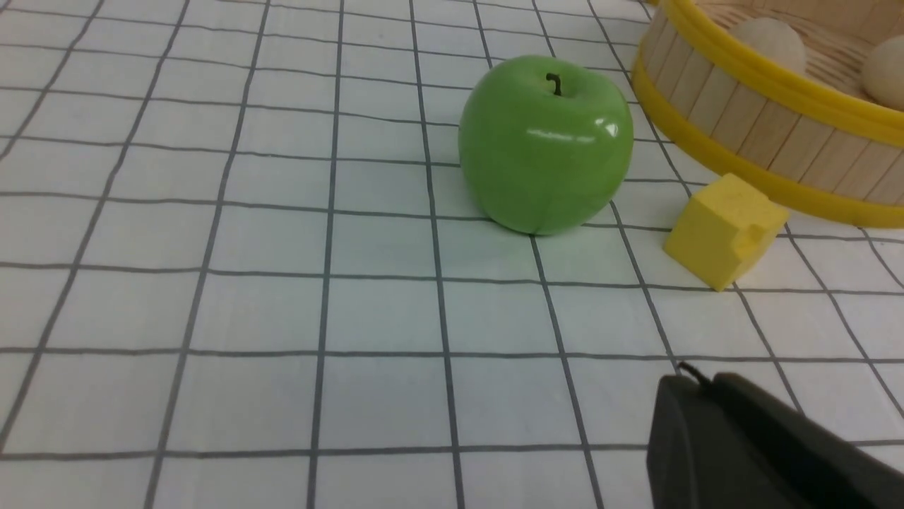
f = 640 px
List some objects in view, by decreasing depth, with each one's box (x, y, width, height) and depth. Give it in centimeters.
- white egg: [729, 18, 78, 56]; 36.2 cm
- yellow round basket: [632, 0, 272, 228]; 33.0 cm
- yellow block: [664, 174, 125, 117]; 28.3 cm
- green apple: [458, 56, 176, 179]; 26.0 cm

